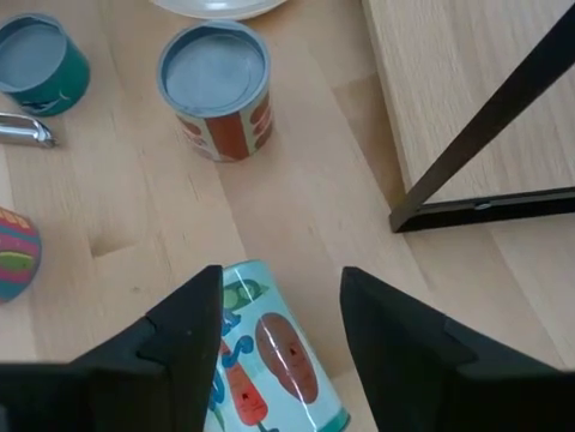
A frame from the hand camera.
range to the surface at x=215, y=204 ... 0.248m
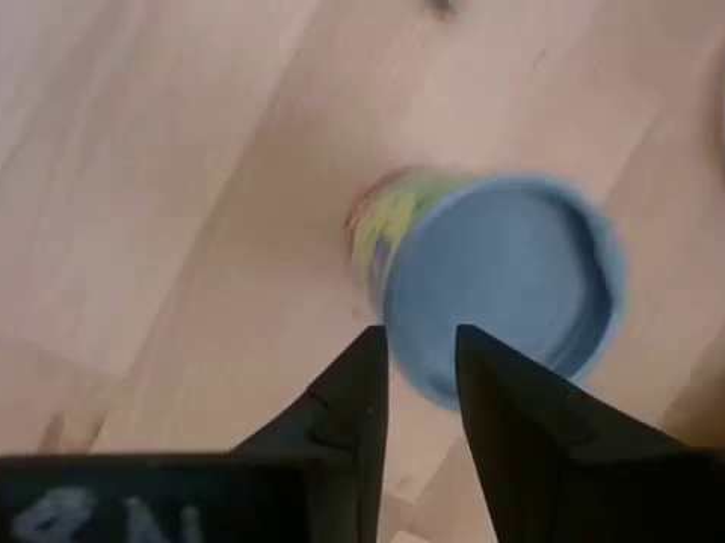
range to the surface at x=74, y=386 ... 0.195m
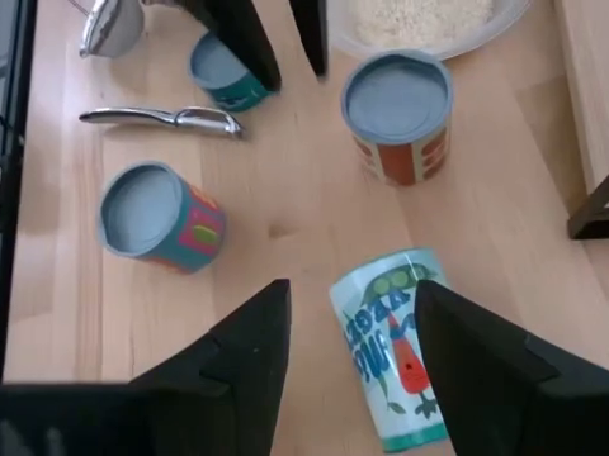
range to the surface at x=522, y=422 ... 0.059m
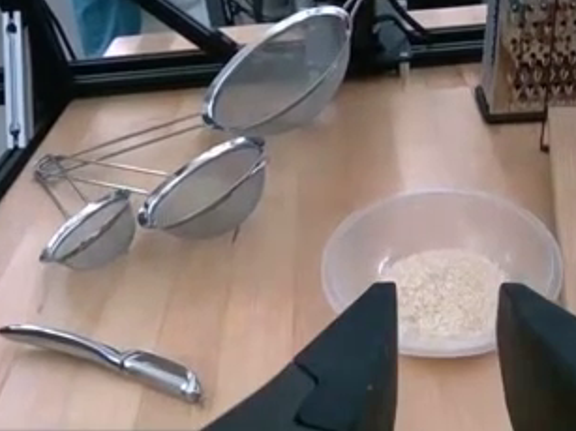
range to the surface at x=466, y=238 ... 0.443m
